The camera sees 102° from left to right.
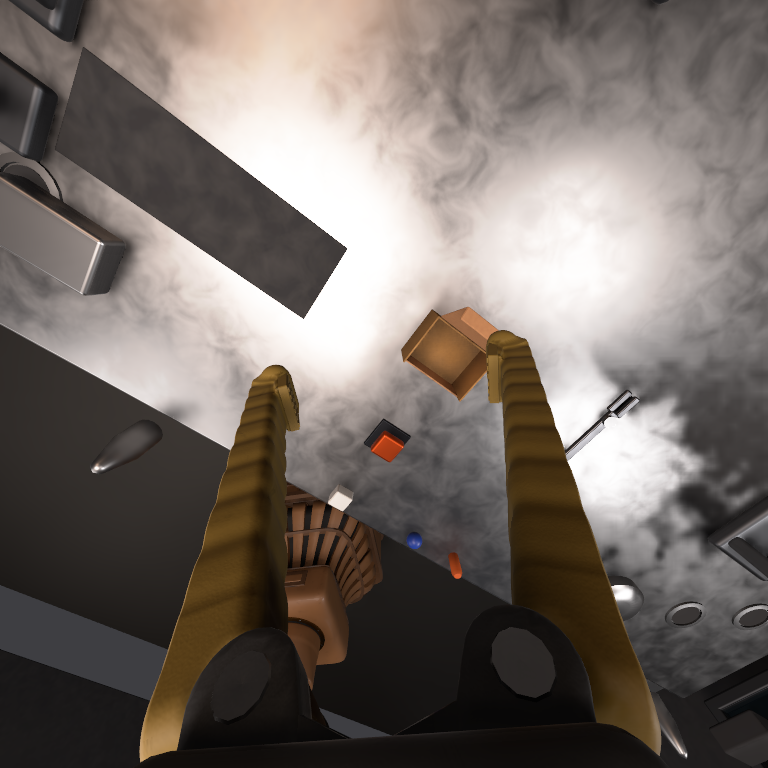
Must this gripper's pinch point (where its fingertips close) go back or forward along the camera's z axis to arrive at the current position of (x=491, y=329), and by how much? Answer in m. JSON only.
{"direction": "forward", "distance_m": 0.157}

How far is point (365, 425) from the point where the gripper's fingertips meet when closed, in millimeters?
401

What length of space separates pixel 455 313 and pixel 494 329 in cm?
5.8

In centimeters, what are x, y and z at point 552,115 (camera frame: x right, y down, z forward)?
(23.8, -37.9, 44.0)

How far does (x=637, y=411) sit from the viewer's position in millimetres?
608

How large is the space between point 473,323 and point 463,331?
0.082 meters

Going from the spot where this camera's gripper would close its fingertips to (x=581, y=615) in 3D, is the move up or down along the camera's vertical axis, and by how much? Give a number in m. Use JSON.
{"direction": "down", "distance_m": 0.049}

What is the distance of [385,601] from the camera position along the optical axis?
6.636 ft

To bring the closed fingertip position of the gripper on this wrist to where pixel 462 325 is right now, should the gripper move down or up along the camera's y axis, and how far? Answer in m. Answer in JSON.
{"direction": "up", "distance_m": 0.076}

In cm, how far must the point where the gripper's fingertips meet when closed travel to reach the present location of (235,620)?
18.2

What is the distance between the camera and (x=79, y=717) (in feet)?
7.210

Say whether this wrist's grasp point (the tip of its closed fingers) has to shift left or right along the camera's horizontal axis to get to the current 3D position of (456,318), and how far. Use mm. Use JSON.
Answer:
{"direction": "right", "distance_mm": 98}

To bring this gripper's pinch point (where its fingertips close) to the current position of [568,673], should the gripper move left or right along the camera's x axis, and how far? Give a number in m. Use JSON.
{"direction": "right", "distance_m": 0.024}

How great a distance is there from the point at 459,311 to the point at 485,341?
72 millimetres

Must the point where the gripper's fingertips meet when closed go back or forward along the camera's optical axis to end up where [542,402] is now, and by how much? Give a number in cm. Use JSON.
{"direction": "back", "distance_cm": 10.4}

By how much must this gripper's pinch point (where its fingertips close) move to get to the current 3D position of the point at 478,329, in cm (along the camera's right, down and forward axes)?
(11.4, -6.0, 15.3)

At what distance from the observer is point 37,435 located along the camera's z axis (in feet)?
5.186

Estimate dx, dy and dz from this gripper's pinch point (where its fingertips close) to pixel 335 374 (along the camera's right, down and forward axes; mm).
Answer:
(-94, -10, 349)

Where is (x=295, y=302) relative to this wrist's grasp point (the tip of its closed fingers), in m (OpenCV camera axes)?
(-0.154, -0.131, 0.297)

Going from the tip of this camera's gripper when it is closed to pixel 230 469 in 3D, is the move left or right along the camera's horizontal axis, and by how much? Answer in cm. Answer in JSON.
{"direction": "left", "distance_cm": 6.3}
